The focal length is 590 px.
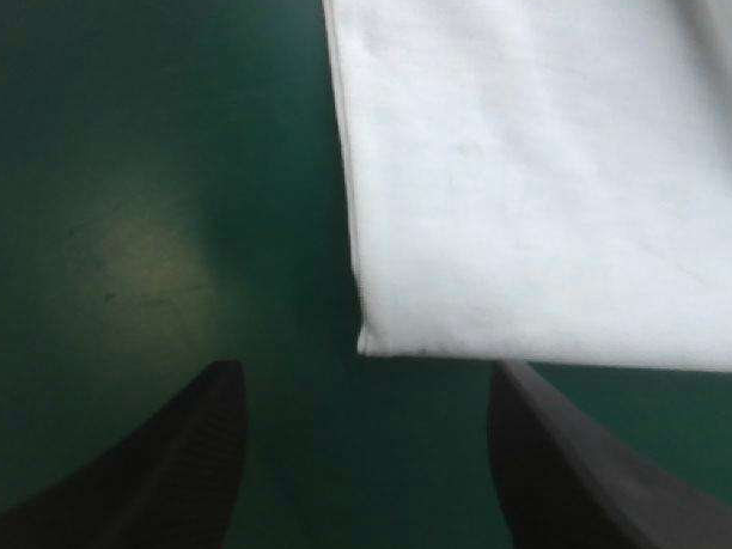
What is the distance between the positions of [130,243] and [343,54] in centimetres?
6.8

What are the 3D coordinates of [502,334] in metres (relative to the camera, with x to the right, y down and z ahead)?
(0.033, 0.015, 0.145)

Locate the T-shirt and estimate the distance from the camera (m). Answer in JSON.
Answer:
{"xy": [550, 169], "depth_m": 0.137}

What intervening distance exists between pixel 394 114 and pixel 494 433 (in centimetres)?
7.2

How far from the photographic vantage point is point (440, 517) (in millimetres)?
168

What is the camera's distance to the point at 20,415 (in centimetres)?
15.9

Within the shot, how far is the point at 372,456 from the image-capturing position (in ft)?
0.534

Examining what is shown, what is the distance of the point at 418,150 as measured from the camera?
0.444 feet

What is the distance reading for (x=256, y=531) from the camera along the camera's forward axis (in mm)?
167

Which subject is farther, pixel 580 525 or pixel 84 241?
pixel 84 241

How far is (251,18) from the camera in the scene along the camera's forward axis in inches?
5.13

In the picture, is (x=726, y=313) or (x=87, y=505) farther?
(x=726, y=313)

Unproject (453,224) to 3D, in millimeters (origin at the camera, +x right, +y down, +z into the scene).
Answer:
(21, -12, 139)

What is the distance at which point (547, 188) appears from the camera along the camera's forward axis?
13.8cm

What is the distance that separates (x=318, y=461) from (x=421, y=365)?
0.039m

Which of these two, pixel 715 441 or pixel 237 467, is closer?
pixel 237 467

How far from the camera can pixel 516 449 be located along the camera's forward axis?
103 mm

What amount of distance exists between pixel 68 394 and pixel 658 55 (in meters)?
0.165
